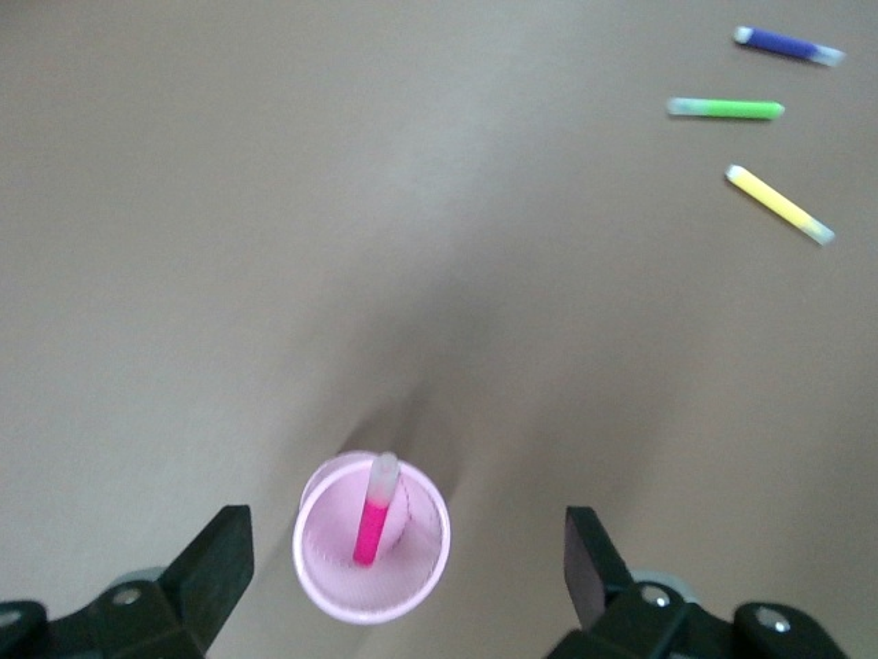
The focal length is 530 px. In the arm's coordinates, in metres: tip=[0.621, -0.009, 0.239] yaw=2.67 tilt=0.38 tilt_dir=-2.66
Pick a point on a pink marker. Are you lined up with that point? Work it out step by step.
Pink marker: at (386, 467)
Where the gripper would land: (365, 498)
Offset right in the picture ≈ 0.010 m
Offset up in the picture ≈ 0.018 m
Picture right, in the arm's axes = (cos(yaw), sin(yaw)) = (cos(2.67), sin(2.67)) = (-0.891, 0.454)
Picture up, in the arm's axes = (-sin(yaw), cos(yaw)) = (-0.454, -0.891)
Move = offset right × picture right + offset up × picture up = 0.010 × (-0.891, 0.454) + 0.018 × (-0.454, -0.891) = (-0.017, -0.011) m
New position = tip + move = (0.621, -0.009) + (-0.017, -0.011) = (0.604, -0.020) m
Length of the move = √((-0.017)² + (-0.011)²) = 0.02025 m
Lined up (within 0.02 m)? 0.02025 ≥ 0.02, so no
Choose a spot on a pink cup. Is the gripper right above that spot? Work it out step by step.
Pink cup: at (361, 596)
Where the gripper would land: (365, 498)
Offset right in the picture ≈ 0.000 m
Offset up in the picture ≈ -0.059 m
Picture right, in the arm's axes = (cos(yaw), sin(yaw)) = (cos(2.67), sin(2.67)) = (-0.891, 0.454)
Picture up, in the arm's axes = (-sin(yaw), cos(yaw)) = (-0.454, -0.891)
Move = offset right × picture right + offset up × picture up = 0.000 × (-0.891, 0.454) + (-0.059) × (-0.454, -0.891) = (0.027, 0.053) m
New position = tip + move = (0.621, -0.009) + (0.027, 0.053) = (0.648, 0.044) m
Length of the move = √(0.027² + 0.053²) = 0.059 m
Lined up (within 0.02 m)? 0.059 ≥ 0.02, so no
